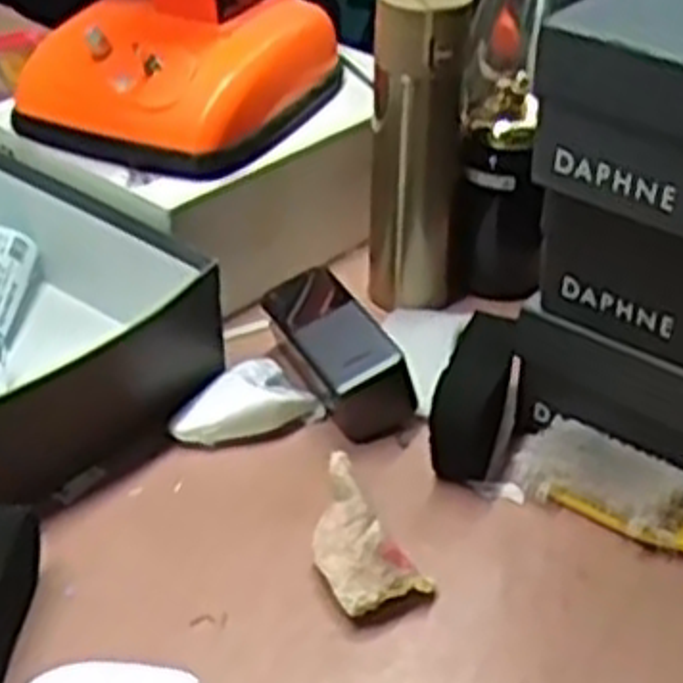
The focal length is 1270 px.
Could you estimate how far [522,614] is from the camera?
0.69 m

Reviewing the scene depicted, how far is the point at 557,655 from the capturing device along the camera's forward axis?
0.67 m

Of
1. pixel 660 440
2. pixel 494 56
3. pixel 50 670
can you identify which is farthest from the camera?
pixel 494 56

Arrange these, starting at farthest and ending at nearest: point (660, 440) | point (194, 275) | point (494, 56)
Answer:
1. point (494, 56)
2. point (194, 275)
3. point (660, 440)

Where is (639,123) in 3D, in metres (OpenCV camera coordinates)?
(0.147, -0.108, 0.625)

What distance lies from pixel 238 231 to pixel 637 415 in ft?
1.16

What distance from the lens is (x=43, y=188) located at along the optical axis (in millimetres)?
920

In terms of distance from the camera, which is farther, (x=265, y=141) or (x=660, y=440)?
(x=265, y=141)

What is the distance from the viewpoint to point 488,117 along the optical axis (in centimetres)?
88.1

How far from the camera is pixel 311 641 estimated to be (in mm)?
687

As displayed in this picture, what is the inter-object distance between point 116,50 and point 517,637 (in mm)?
478

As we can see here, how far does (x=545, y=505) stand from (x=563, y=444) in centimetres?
3.9

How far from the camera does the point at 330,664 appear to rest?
2.209 ft

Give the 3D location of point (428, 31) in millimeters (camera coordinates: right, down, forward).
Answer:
(55, -194, 797)

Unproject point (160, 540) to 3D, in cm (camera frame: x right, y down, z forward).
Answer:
(-10.4, 11.4, 73.4)

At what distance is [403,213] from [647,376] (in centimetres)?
24.1

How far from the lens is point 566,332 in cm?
76.2

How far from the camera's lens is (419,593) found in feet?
2.27

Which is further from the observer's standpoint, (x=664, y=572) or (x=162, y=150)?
(x=162, y=150)

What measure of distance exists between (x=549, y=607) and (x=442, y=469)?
0.405ft

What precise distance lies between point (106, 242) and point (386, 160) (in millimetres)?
209

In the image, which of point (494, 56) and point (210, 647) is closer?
point (210, 647)

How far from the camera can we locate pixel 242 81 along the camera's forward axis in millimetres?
852
